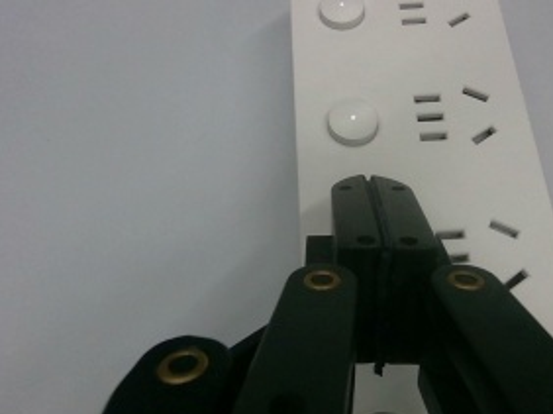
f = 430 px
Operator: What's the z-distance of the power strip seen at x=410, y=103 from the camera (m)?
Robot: 0.125 m
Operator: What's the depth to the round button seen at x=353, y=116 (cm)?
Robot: 12.1 cm
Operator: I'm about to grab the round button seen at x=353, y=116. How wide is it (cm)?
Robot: 1.4 cm
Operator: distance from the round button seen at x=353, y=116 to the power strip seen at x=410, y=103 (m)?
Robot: 0.018 m
